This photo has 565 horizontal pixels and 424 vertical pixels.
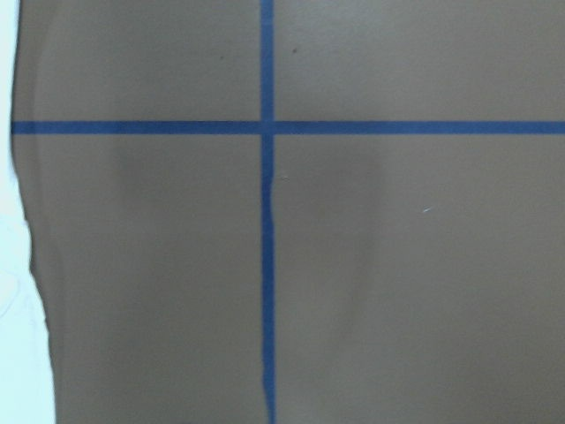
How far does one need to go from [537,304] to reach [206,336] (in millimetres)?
250

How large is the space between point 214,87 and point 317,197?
0.11 meters

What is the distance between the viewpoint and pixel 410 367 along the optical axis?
0.31 m

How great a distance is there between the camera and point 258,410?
12.11 inches

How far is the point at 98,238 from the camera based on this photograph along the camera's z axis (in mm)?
305

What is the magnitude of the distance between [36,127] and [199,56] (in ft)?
0.44

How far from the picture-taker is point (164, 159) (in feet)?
1.00

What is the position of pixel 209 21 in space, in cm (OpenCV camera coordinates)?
(-5.5, -14.0, 30.3)

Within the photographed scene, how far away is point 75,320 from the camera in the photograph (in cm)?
30.6

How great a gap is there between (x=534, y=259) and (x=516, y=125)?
0.10m

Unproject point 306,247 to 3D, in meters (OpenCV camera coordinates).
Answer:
(0.017, 0.028, 0.305)

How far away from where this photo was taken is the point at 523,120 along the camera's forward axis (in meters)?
0.30

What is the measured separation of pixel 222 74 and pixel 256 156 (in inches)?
2.59

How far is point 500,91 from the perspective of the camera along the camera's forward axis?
30.3cm

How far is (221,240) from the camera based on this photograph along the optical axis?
30.5cm

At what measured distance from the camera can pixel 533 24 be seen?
302mm

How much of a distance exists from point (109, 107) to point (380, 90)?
202mm

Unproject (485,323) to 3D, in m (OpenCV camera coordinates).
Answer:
(0.152, 0.085, 0.306)
